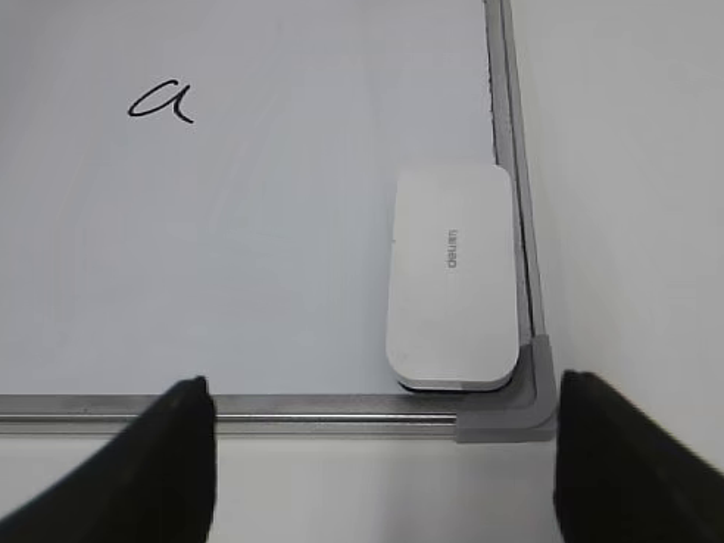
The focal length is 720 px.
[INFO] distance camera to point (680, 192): 40.1 centimetres.
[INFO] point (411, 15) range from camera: 51.2 centimetres.
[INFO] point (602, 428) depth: 9.5 centimetres.
